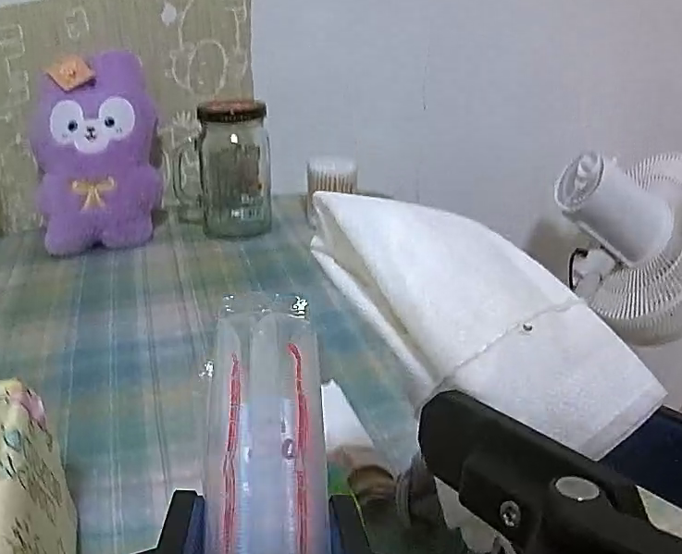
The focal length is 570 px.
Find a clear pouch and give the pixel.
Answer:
(266, 484)

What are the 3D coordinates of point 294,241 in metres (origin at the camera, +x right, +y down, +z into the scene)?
(-0.049, -0.038, 0.607)

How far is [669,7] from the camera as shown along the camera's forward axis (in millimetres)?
791

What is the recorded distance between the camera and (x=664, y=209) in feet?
2.312

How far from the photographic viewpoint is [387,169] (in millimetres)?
768

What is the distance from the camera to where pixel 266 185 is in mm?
610

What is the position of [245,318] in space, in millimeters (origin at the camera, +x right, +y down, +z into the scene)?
(-23, 10, 136)

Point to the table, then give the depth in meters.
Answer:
(104, 345), 0.418 meters

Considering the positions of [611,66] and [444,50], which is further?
[611,66]

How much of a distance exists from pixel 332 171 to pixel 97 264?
26.8 centimetres

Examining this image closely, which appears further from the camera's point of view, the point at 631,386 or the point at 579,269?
the point at 579,269

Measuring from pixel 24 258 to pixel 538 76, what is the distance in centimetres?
73.2

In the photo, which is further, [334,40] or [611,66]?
[611,66]

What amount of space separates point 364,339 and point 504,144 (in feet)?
1.633

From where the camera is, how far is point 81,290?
498 mm

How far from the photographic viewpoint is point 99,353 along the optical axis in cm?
40.9

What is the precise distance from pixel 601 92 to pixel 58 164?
31.19 inches

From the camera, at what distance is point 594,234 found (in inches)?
28.17

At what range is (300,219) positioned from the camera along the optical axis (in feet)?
2.188
